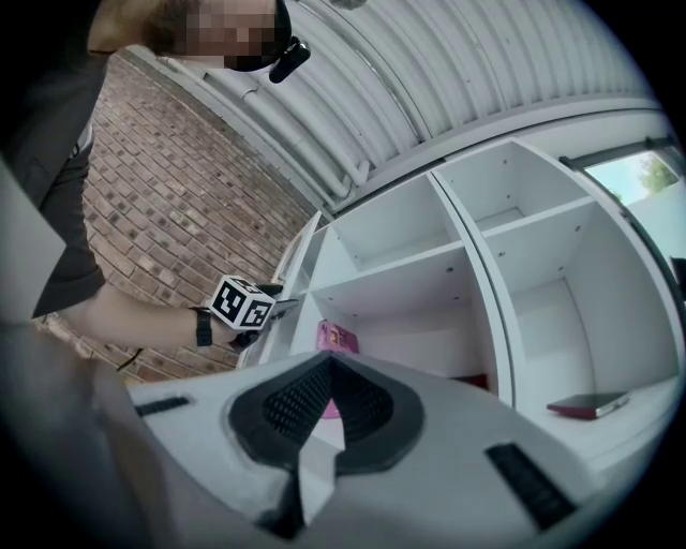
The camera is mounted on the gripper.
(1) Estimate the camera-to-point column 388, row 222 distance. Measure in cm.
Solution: 57.7
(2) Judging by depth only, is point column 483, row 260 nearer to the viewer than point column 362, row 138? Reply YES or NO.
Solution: YES
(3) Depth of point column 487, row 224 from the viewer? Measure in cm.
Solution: 42.8
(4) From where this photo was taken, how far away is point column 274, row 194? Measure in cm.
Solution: 97.0
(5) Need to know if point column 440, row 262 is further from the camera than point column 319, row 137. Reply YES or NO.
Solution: NO
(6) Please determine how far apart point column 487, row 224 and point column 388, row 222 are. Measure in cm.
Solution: 35.5
